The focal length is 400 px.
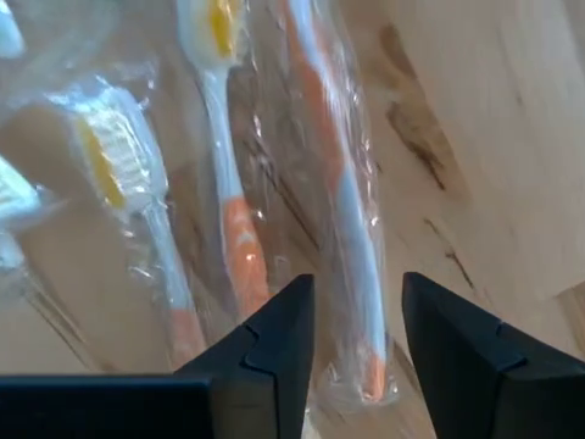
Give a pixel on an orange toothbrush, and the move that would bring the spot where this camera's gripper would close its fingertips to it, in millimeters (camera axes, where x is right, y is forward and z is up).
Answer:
(338,220), offset (-6, 11, 18)

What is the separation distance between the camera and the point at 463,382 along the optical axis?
6.7cm

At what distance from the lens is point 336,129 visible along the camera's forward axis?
111 millimetres

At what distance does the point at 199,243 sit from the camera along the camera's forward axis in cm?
11.9

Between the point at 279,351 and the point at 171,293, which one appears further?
the point at 171,293

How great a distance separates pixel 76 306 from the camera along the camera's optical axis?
4.96 inches

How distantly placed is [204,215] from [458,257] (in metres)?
0.082

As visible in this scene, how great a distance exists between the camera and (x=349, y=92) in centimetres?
11.0

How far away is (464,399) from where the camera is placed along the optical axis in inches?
2.62

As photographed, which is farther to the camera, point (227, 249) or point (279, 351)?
point (227, 249)

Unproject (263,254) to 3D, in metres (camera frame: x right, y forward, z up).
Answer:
(-0.009, 0.123, -0.011)

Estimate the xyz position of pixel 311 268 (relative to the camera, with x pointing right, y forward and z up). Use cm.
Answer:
(0.6, 12.4, -1.6)

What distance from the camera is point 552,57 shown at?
108mm

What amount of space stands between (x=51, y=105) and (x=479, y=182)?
0.122 m

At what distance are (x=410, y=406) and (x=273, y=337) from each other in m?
0.101

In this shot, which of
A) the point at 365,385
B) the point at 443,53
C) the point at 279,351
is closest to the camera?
the point at 279,351

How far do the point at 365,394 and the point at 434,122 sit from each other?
9.5cm

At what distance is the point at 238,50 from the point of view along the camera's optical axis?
0.346ft
